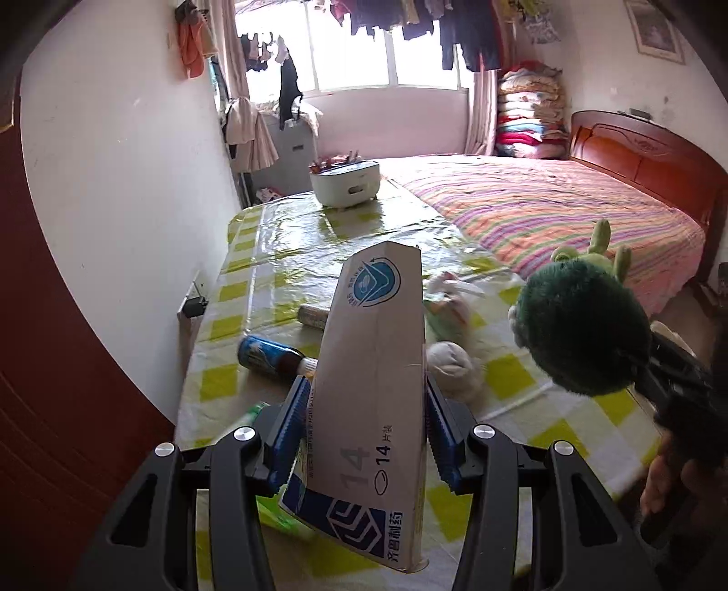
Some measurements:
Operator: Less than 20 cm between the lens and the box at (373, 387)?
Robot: yes
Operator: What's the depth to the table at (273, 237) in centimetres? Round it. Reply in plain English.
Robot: Depth: 68 cm.
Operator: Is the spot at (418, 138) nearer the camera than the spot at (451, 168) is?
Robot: no
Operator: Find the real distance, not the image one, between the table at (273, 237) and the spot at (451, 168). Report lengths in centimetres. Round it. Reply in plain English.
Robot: Just about 92 cm.
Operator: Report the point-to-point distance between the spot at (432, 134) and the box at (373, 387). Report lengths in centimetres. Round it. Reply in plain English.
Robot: Estimated: 313 cm.
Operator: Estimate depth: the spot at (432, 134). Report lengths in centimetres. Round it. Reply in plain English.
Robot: Somewhere near 249 cm.
